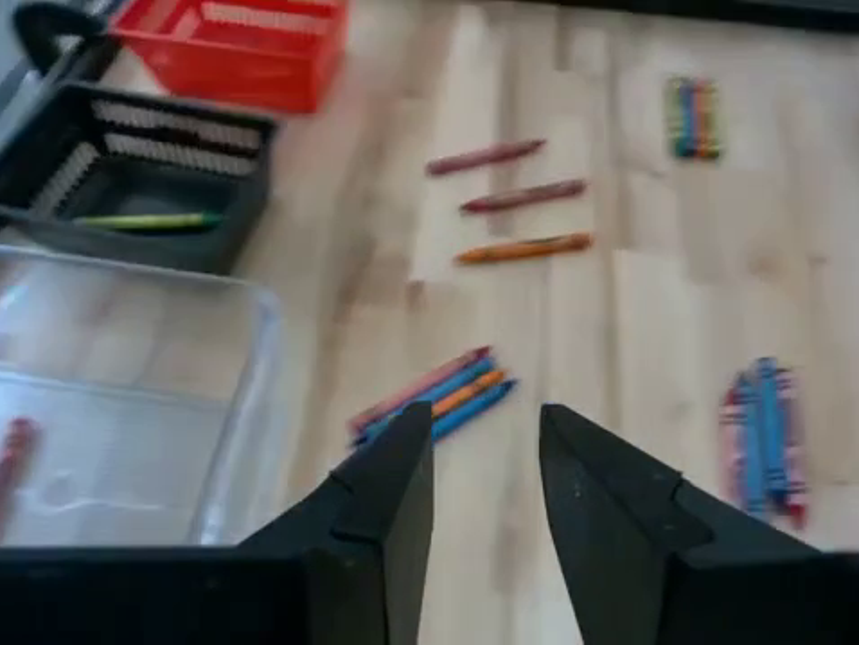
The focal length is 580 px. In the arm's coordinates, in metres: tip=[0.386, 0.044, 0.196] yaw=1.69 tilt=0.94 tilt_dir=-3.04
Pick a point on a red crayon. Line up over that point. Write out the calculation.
Red crayon: pixel (561, 189)
Where the gripper would land: (449, 602)
Error right in the image ~ 0.081 m
Error up in the image ~ 0.263 m
Image right, in the arm's axes = (cos(yaw), sin(yaw)) = (cos(1.69), sin(1.69)) = (-0.119, 0.993)
Image up, in the arm's axes = (-sin(yaw), cos(yaw)) = (-0.993, -0.119)
Move = error right * image right + error up * image up = 0.081 * (-0.119, 0.993) + 0.263 * (-0.993, -0.119) = (-0.271, 0.049) m
Target = tip + move = (0.386, 0.044) + (-0.271, 0.049) = (0.115, 0.093) m
Length of the move = sqrt((-0.271)**2 + 0.049**2) = 0.275 m
Lined up to begin with (within 0.02 m)? 0.275 >= 0.02, so no
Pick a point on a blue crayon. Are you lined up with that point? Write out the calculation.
Blue crayon: pixel (744, 390)
Where the gripper would land: (449, 602)
Error right in the image ~ 0.171 m
Error up in the image ~ 0.110 m
Image right, in the arm's axes = (cos(yaw), sin(yaw)) = (cos(1.69), sin(1.69)) = (-0.119, 0.993)
Image up, in the arm's axes = (-sin(yaw), cos(yaw)) = (-0.993, -0.119)
Move = error right * image right + error up * image up = 0.171 * (-0.119, 0.993) + 0.110 * (-0.993, -0.119) = (-0.130, 0.157) m
Target = tip + move = (0.386, 0.044) + (-0.130, 0.157) = (0.256, 0.201) m
Length of the move = sqrt((-0.130)**2 + 0.157**2) = 0.204 m
Lined up (within 0.02 m)? 0.204 >= 0.02, so no
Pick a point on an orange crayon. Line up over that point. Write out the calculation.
Orange crayon: pixel (516, 250)
Where the gripper would land: (449, 602)
Error right in the image ~ 0.045 m
Error up in the image ~ 0.207 m
Image right, in the arm's axes = (cos(yaw), sin(yaw)) = (cos(1.69), sin(1.69)) = (-0.119, 0.993)
Image up, in the arm's axes = (-sin(yaw), cos(yaw)) = (-0.993, -0.119)
Move = error right * image right + error up * image up = 0.045 * (-0.119, 0.993) + 0.207 * (-0.993, -0.119) = (-0.211, 0.020) m
Target = tip + move = (0.386, 0.044) + (-0.211, 0.020) = (0.175, 0.064) m
Length of the move = sqrt((-0.211)**2 + 0.020**2) = 0.212 m
Lined up to begin with (within 0.02 m)? 0.212 >= 0.02, so no
